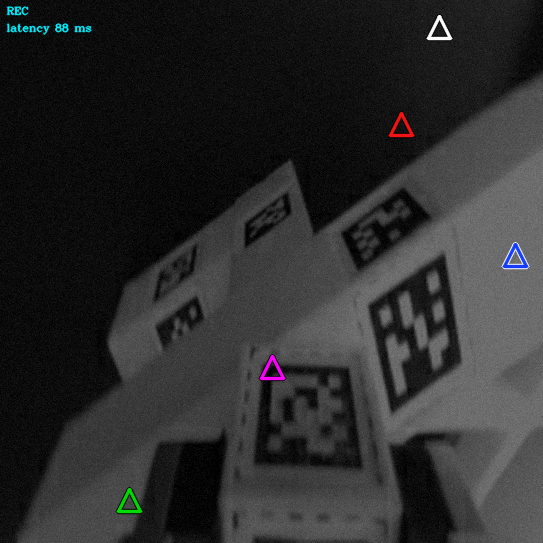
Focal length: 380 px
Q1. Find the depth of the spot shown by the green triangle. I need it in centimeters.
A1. 10.8 cm

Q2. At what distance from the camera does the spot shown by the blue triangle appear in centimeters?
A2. 10.6 cm

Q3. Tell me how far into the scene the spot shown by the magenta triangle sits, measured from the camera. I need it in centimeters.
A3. 8.1 cm

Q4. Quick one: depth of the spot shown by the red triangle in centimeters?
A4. 19.1 cm

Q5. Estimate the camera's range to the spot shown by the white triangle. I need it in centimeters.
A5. 18.3 cm

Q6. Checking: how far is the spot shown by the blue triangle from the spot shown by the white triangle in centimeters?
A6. 10.0 cm

